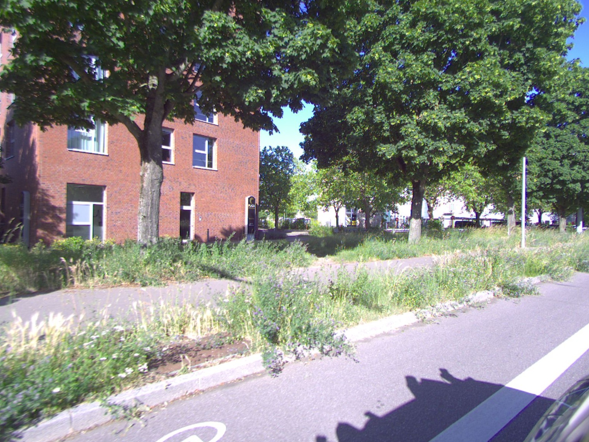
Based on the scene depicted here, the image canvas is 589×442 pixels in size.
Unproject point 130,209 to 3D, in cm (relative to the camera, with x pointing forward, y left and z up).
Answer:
(2036, 925, 63)

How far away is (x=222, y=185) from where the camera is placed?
1009 inches

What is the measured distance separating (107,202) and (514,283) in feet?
61.6

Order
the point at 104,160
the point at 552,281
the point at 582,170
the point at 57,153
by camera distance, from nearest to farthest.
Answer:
the point at 552,281 < the point at 57,153 < the point at 104,160 < the point at 582,170

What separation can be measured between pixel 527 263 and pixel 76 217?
19.2m

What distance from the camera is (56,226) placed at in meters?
17.6

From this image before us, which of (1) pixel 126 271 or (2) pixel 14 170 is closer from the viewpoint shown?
(1) pixel 126 271

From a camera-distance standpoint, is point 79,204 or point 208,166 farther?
point 208,166

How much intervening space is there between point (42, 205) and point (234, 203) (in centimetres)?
1215

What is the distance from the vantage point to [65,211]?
1796cm

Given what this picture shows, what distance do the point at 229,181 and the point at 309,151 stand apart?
25.6ft

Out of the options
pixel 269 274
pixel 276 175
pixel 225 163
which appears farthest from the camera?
pixel 276 175

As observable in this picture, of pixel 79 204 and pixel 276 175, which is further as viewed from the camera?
pixel 276 175

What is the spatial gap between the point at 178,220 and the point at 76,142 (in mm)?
7005

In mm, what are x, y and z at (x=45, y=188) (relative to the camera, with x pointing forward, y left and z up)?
(17143, 12025, 1526)

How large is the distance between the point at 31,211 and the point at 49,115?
12.3 metres

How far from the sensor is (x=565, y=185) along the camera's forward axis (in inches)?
1188

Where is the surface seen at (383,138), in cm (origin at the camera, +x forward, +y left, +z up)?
(1608, -379, 338)

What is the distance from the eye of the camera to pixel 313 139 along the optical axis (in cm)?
1678

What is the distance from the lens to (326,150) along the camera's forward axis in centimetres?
1897

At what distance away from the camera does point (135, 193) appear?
20658 mm

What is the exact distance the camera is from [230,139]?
2602cm

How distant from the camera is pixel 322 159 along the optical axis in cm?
1849
